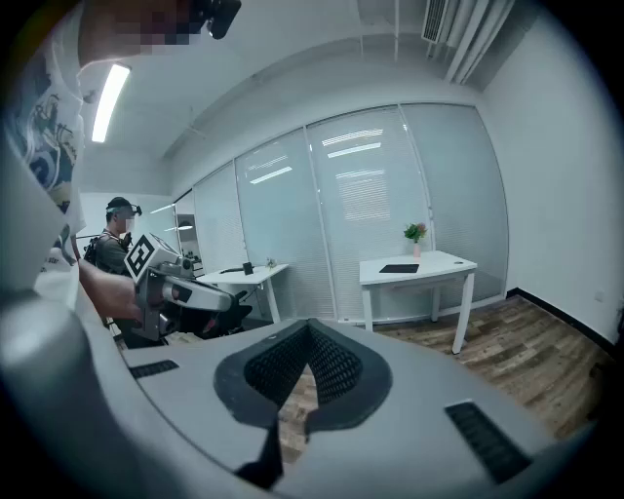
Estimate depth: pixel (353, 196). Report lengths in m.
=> 1.47
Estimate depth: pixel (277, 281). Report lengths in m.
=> 1.88
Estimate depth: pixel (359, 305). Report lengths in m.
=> 1.57
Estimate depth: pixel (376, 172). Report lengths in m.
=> 1.36
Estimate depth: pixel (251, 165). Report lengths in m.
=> 1.82
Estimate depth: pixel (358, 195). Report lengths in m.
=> 1.45
